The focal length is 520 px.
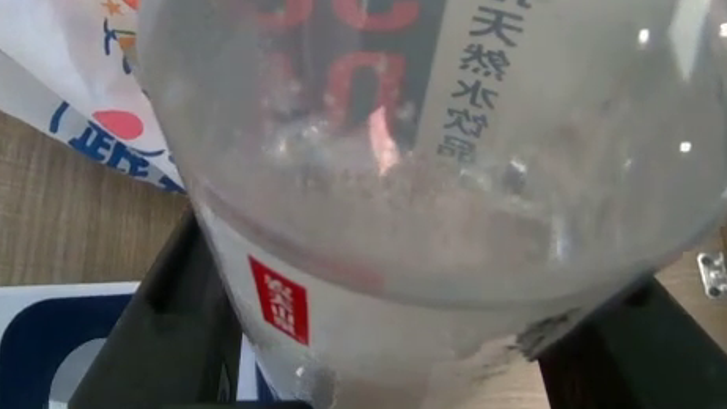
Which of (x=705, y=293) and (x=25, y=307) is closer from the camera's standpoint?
(x=25, y=307)

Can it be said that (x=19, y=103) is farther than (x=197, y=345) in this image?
Yes

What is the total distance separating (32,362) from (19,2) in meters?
0.080

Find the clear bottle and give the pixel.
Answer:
(457,136)

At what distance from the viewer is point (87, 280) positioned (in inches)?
7.14

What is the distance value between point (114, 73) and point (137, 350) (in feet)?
0.271

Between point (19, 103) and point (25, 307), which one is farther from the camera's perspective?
point (19, 103)

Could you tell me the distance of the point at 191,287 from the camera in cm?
8.4

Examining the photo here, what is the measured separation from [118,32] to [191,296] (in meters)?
0.080

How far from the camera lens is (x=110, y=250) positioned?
19.1 centimetres

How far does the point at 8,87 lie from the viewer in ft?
0.438

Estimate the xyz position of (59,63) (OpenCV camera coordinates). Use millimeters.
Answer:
(-75, -35, 118)

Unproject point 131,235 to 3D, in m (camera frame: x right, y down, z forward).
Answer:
(-0.094, 0.012, 0.200)

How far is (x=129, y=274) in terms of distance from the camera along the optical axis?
19.8 centimetres

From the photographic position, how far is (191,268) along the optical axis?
87mm

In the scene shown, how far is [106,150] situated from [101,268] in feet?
0.171

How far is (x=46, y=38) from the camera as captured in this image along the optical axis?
4.44 inches

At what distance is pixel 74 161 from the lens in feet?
0.595
